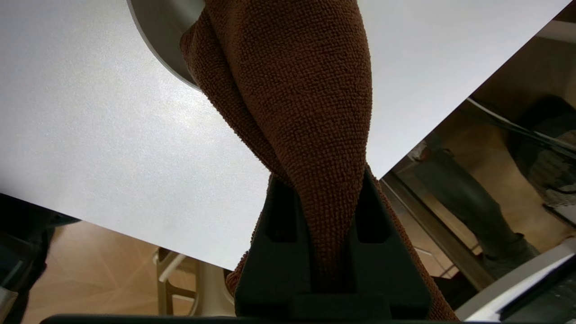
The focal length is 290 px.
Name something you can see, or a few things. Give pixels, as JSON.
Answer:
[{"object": "brown towel", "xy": [296, 90]}]

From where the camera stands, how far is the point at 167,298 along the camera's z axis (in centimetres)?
119.2

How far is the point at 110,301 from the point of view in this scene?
1.376 meters

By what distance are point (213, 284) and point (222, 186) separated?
0.790 m

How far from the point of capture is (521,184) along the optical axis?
205.7cm

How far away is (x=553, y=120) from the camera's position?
1.538 m

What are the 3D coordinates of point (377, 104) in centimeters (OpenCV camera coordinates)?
(8.7, -6.1, 29.1)

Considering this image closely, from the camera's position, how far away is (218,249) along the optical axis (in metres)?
0.321

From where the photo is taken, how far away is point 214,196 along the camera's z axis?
0.283 m

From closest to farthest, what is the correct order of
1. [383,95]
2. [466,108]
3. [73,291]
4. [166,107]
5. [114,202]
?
[166,107]
[114,202]
[383,95]
[73,291]
[466,108]

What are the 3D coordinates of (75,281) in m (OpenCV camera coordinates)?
(-0.927, 0.499, 1.253)

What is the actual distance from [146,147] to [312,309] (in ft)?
0.707

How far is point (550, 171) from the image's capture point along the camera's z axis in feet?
4.762

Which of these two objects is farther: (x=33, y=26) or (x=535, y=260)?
(x=535, y=260)

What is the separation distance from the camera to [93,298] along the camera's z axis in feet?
4.366

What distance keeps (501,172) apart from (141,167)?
88.64 inches

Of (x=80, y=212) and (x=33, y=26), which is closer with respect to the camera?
(x=33, y=26)

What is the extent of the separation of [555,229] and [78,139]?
3557 mm
